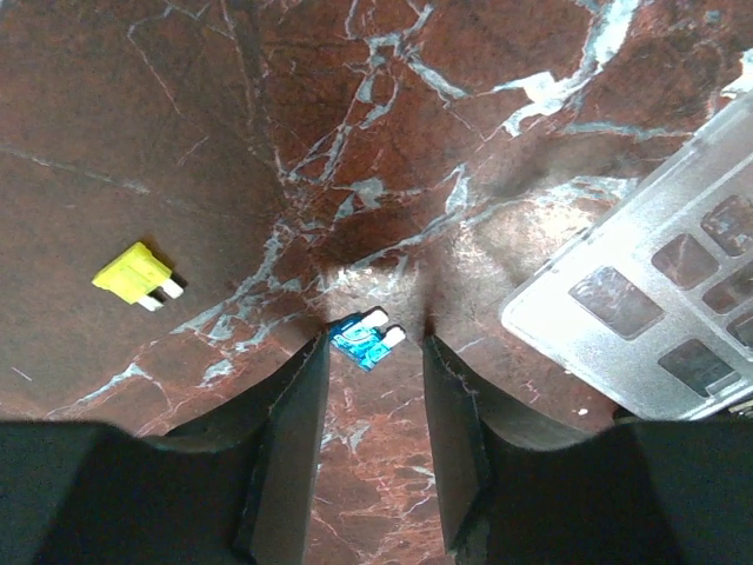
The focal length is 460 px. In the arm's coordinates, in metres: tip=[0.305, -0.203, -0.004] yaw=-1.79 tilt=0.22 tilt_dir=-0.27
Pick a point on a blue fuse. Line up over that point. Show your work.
Blue fuse: at (357, 336)
Where the gripper would land: (358, 339)
Error right in the picture ≈ -0.001 m
Error up in the picture ≈ 0.004 m
Picture right, in the arm's axes = (cos(yaw), sin(yaw)) = (cos(-1.79), sin(-1.79)) = (-0.217, -0.976)
Picture up, in the arm's axes = (-sin(yaw), cos(yaw)) = (0.976, -0.217)
Move = error right × picture right + error up × picture up = -0.001 × (-0.217, -0.976) + 0.004 × (0.976, -0.217) = (0.004, 0.000) m
New position = tip + move = (0.305, -0.203) + (0.004, 0.000) = (0.309, -0.203) m
Distance to move = √(0.004² + 0.000²) = 0.004 m
Lined up before the move (within 0.02 m)? 0.004 < 0.02, so yes
